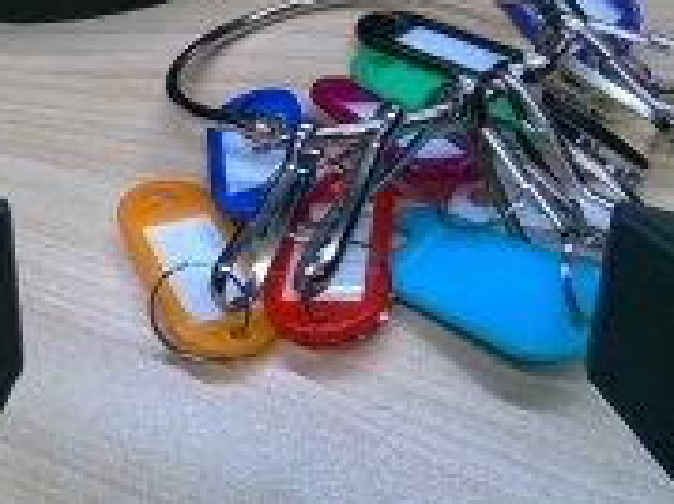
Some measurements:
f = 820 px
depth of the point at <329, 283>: 14.5 cm
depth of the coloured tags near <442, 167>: 16.1 cm
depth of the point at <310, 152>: 15.3 cm
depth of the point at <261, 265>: 14.7 cm
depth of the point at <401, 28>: 20.7 cm
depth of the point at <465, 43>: 20.5 cm
